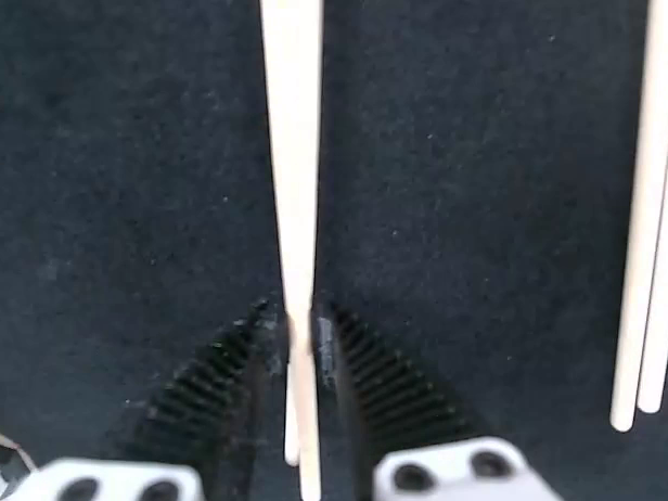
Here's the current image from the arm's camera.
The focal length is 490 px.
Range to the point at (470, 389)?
Around 15.6 cm.
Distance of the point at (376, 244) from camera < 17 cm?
Yes.
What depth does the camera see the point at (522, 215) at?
Around 12.7 cm.
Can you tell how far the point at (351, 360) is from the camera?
Around 10.4 cm.
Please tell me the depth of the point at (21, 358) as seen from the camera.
Around 14.6 cm.
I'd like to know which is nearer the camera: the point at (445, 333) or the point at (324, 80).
The point at (324, 80).
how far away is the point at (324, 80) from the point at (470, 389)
Around 10.4 cm.
